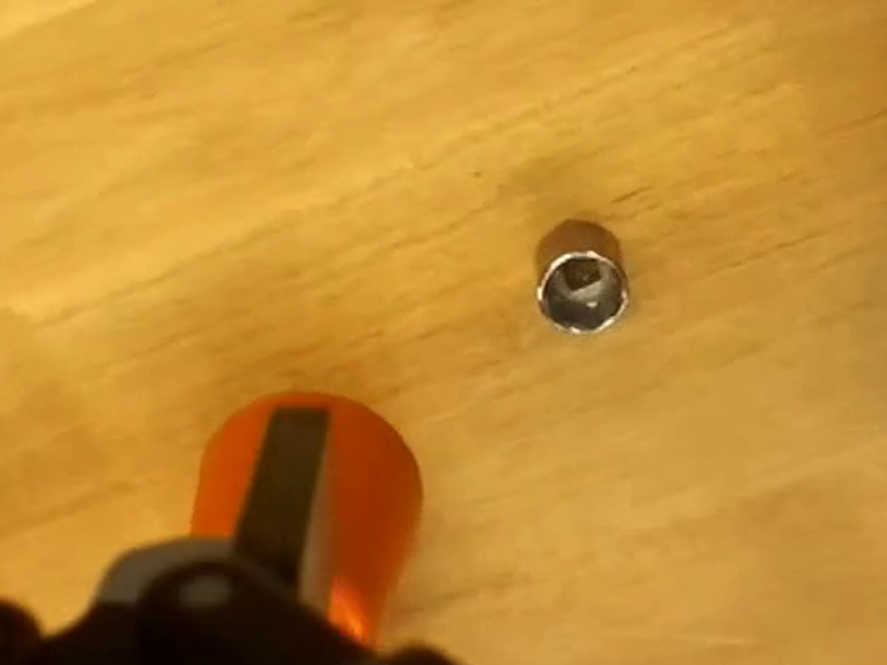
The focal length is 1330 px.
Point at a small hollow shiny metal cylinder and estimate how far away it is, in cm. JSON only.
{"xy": [580, 266], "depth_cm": 41.2}
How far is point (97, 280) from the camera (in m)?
0.434
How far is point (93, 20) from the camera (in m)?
0.402
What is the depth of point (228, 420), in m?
0.450
